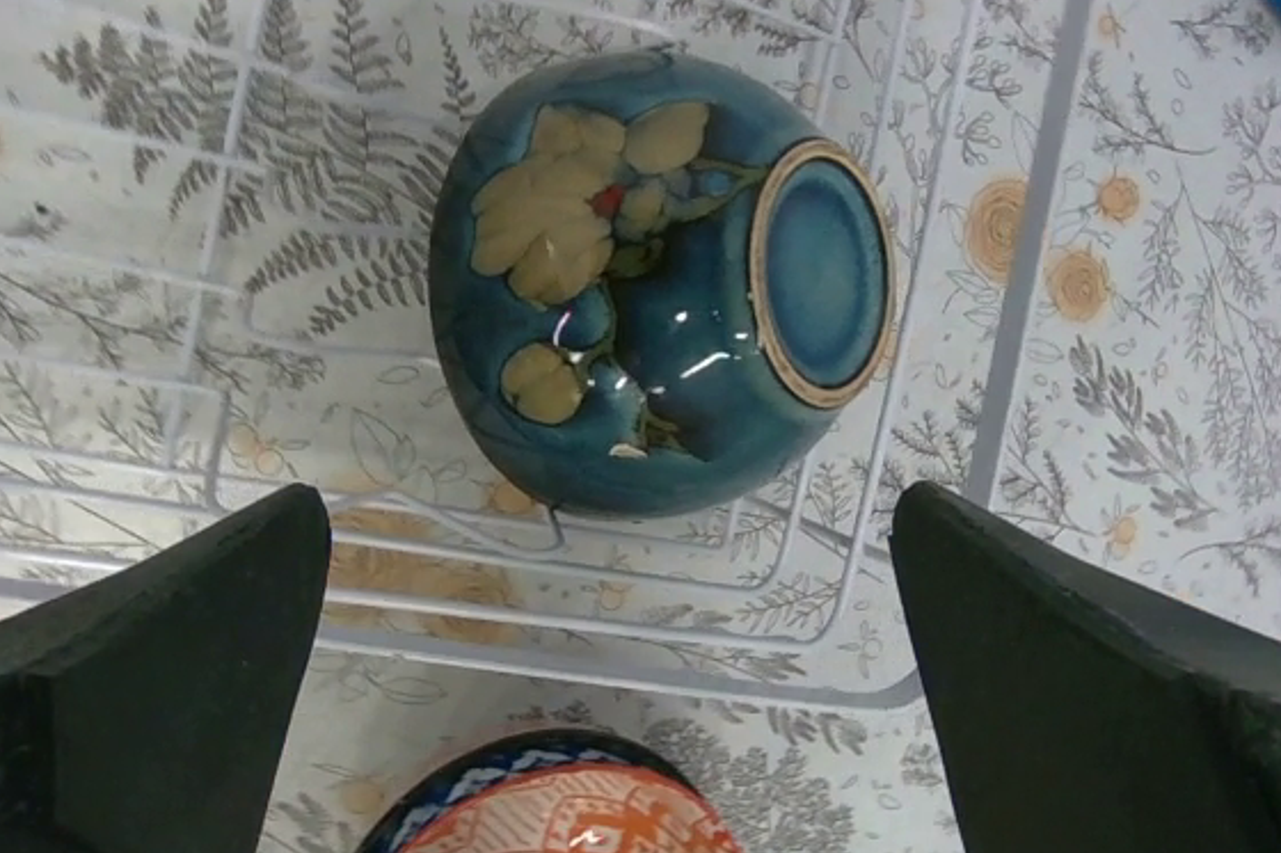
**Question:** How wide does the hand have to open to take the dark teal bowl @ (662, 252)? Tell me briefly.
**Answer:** Best guess: 0.108 m.

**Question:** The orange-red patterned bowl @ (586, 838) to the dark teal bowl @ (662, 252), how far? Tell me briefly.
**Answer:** Estimated: 0.150 m.

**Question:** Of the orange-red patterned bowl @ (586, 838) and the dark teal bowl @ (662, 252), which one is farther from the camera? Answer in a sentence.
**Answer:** The more distant is the orange-red patterned bowl.

